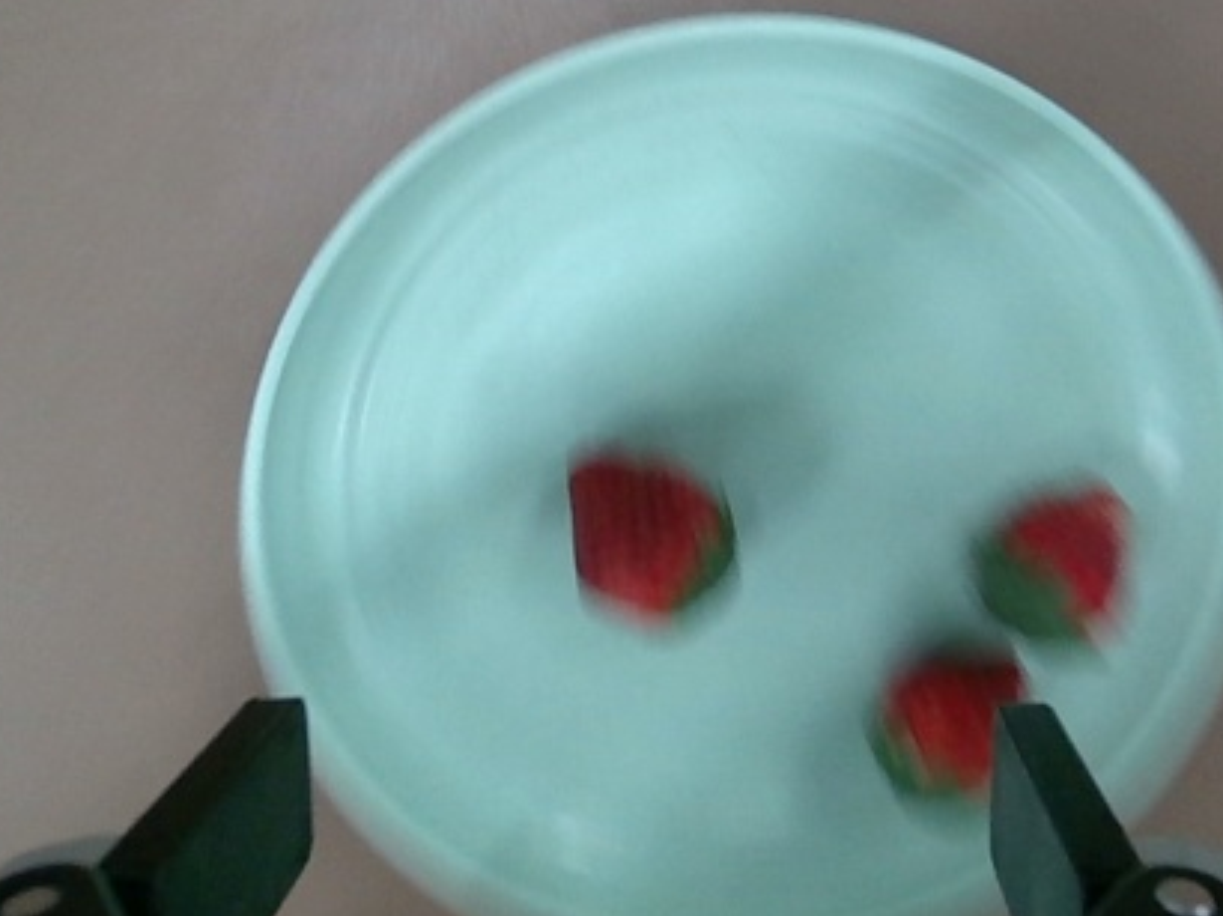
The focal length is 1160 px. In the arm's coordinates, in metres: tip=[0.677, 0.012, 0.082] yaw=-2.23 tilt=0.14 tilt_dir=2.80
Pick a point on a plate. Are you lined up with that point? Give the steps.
Plate: at (660, 222)
Where the gripper would land: (660, 546)
Offset right in the picture: about 0.002 m
Offset up in the picture: about 0.059 m
Picture right, in the arm's axes = (cos(yaw), sin(yaw)) = (cos(-2.23), sin(-2.23)) = (-0.612, -0.790)
Picture up, in the arm's axes = (-sin(yaw), cos(yaw)) = (0.790, -0.612)
Move = offset right * picture right + offset up * picture up = 0.002 * (-0.612, -0.790) + 0.059 * (0.790, -0.612) = (0.045, -0.038) m
Target = tip + move = (0.677, 0.012) + (0.045, -0.038) = (0.722, -0.026) m
Distance to move = sqrt(0.045^2 + (-0.038)^2) = 0.059 m
Lined up (within 0.02 m)? 0.059 >= 0.02, so no
